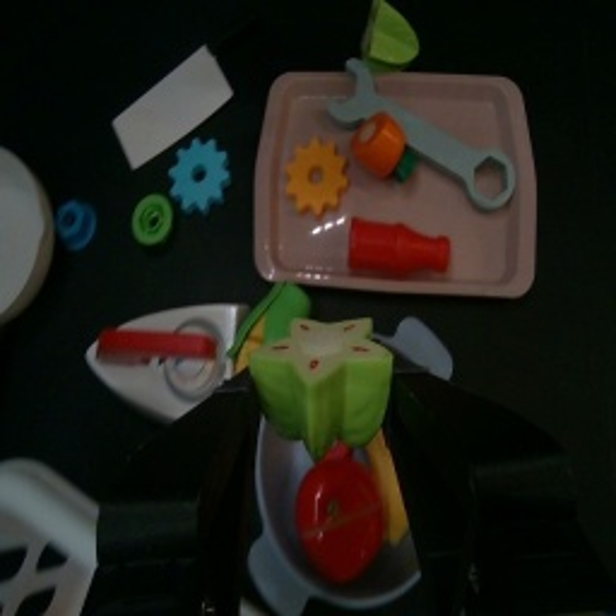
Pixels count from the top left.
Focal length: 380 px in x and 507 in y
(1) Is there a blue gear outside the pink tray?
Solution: Yes, there is a blue gear to the left of the pink tray.
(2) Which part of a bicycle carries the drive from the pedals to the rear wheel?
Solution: The chain
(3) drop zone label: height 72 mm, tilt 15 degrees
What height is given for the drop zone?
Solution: The height given for the drop zone is 72 mm.
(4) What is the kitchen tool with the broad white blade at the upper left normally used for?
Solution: Chopping food
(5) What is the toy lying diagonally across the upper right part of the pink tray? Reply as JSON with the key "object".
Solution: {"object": "toy wrench"}
(6) Out of the orange gear at [316, 174] and the point at [338, 518], which is closer in?
Solution: The point at [338, 518] is closer.
